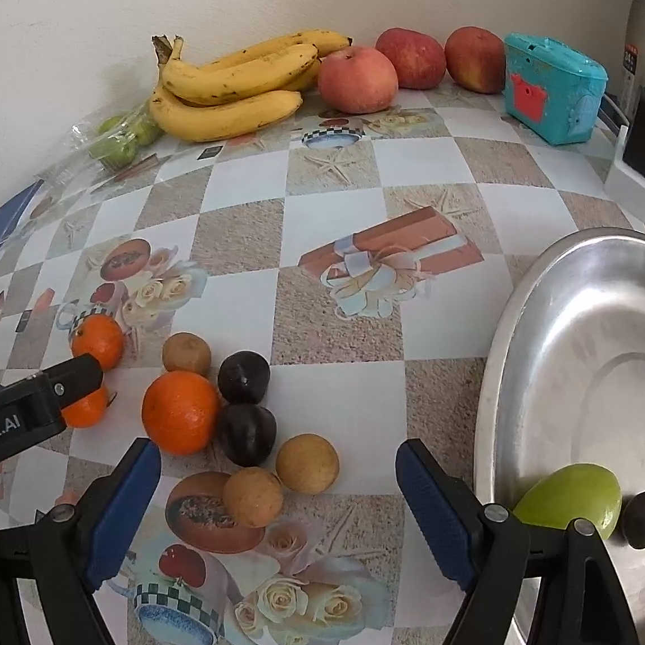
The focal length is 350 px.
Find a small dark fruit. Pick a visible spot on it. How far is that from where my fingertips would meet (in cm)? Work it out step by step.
Where the fingertips would meet: pixel (277, 445), depth ~ 12.9 cm
Small dark fruit: pixel (243, 376), depth ~ 15.6 cm
Ahead = object depth - fingertip depth = 15.6 - 12.9 = 2.7 cm
Right of the fingertips ~ -1.5 cm
Down from the fingertips ~ -2.5 cm
Straight-line distance = sqrt(ahead**2 + right**2 + down**2) = sqrt(2.7**2 + (-1.5)**2 + (-2.5)**2) = 4.0 cm
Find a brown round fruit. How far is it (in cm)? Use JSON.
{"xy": [184, 350], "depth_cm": 17.2}
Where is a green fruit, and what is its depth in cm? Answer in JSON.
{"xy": [553, 495], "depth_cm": 8.9}
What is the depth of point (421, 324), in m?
0.162
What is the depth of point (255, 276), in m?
0.206
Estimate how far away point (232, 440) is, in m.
0.143
